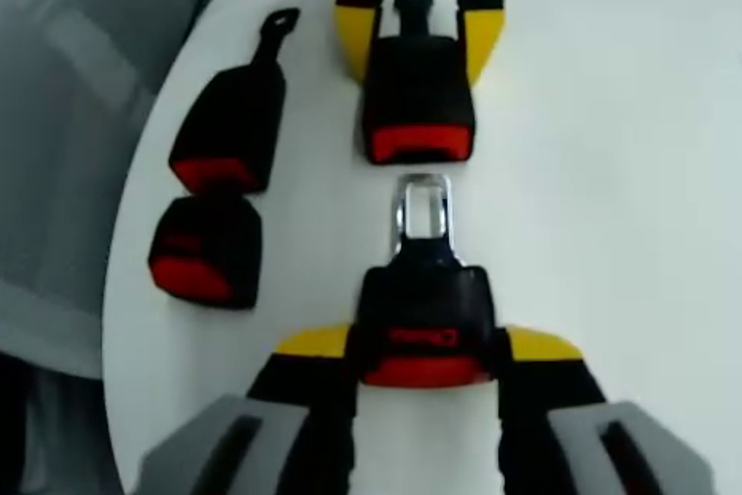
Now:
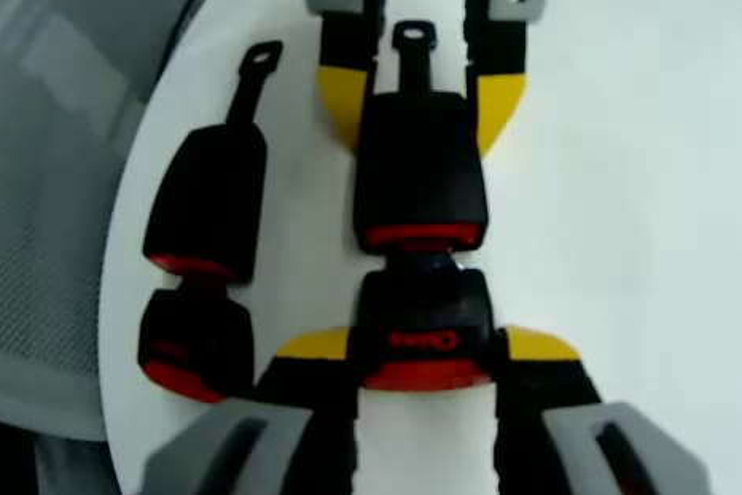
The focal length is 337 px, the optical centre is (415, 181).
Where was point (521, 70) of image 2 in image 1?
[500, 7]
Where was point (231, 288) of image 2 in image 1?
[246, 195]
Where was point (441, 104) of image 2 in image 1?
[437, 43]
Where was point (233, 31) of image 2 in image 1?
[253, 2]
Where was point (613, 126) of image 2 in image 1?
[596, 71]
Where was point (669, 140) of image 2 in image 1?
[651, 86]
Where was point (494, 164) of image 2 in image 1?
[481, 95]
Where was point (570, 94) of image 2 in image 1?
[555, 45]
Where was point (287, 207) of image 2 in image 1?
[302, 131]
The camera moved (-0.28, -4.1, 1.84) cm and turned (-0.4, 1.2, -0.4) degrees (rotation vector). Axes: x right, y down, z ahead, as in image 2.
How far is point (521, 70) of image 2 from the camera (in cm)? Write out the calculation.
In image 1: (500, 7)
Lens distortion: too large to triangulate
Depth ≈ 12.2 cm
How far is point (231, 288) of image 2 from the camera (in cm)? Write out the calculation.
In image 1: (246, 195)
Lens distortion: too large to triangulate
Depth ≈ 13.4 cm
